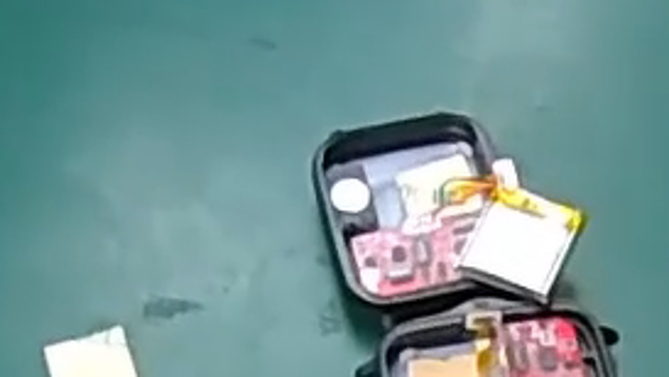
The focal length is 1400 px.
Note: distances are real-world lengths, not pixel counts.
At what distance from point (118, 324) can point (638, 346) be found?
102 millimetres

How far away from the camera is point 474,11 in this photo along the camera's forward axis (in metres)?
0.321

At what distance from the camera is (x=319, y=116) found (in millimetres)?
304

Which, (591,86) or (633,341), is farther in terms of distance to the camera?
(591,86)

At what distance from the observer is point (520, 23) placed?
319 millimetres

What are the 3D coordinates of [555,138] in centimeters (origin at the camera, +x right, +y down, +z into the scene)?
(4.8, -1.1, 30.0)

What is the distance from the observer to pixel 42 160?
306 mm

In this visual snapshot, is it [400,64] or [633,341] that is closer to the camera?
[633,341]

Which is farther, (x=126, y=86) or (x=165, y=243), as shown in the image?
(x=126, y=86)

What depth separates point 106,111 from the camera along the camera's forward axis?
1.030 ft

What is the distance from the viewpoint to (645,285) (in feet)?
0.911

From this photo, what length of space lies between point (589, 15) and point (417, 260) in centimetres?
8.2

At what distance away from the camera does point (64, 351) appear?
0.899 ft

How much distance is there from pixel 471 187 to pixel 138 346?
72 mm

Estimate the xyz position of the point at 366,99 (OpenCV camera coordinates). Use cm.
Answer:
(0.7, -2.0, 30.8)

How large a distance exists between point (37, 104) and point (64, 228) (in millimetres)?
38

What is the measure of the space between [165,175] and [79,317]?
3.8cm

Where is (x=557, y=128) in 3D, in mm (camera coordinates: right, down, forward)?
(48, -13, 301)

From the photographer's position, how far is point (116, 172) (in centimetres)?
30.1

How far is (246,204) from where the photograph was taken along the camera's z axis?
0.959ft

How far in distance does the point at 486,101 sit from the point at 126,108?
0.262ft
